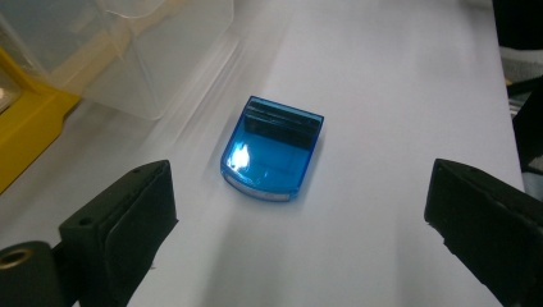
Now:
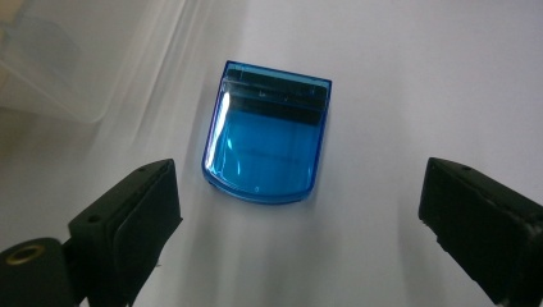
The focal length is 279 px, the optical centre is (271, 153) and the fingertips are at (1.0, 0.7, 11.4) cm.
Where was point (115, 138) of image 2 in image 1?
[161, 140]
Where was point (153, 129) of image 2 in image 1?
[188, 138]
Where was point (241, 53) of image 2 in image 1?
[262, 95]
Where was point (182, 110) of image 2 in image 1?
[212, 129]
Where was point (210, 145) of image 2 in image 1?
[229, 150]
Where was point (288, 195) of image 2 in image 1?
[283, 189]
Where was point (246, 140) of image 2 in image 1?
[255, 151]
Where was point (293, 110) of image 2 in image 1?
[293, 133]
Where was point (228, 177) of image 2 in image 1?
[239, 172]
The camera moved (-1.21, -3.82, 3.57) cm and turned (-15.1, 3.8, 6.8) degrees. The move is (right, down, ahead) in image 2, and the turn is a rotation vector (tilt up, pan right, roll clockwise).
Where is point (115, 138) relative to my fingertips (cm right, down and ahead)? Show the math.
Match in image 1: (161, 140)
Lens distortion: small
Corrected for the turn = (161, 140) rotated by (15.1, -3.8, -6.8) degrees = (128, 78)
Shift in y = 78 - 138 = -60 px
Pixels from centre = 78 - 153 = -75 px
Depth = (focal length * move down - pixels from centre * move ahead) / shift = (279 * (-3.82) - (-75) * 3.57) / (-60) = (-1065.78 - (-267.75)) / (-60) = -798.03 / (-60) = 13.3 cm
Right of the camera = (x - centre x) * depth / focal length = (115 - 271) * 13.3 / 279 = -7.4 cm
Down from the camera = (y - centre y) * depth / focal length = (138 - 153) * 13.3 / 279 = -0.7 cm
From the fingertips = (right, down, depth) - fingertips = (-7.4, -0.7, 13.3) - (1.0, 0.7, 11.4) = (-8.4, -1.4, 1.9) cm
Between the fingers? no
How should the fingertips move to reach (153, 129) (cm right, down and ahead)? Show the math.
Match in image 1: (188, 138)
Lens distortion: small
Corrected for the turn = (188, 138) rotated by (15.1, -3.8, -6.8) degrees = (157, 72)
Shift in y = 72 - 129 = -57 px
Pixels from centre = 72 - 153 = -81 px
Depth = (focal length * move down - pixels from centre * move ahead) / shift = (279 * (-3.82) - (-81) * 3.57) / (-57) = (-1065.78 - (-289.17)) / (-57) = -776.61 / (-57) = 13.6 cm
Right of the camera = (x - centre x) * depth / focal length = (153 - 271) * 13.6 / 279 = -5.8 cm
Down from the camera = (y - centre y) * depth / focal length = (129 - 153) * 13.6 / 279 = -1.2 cm
From the fingertips = (right, down, depth) - fingertips = (-5.8, -1.2, 13.6) - (1.0, 0.7, 11.4) = (-6.8, -1.9, 2.2) cm
Between the fingers? no
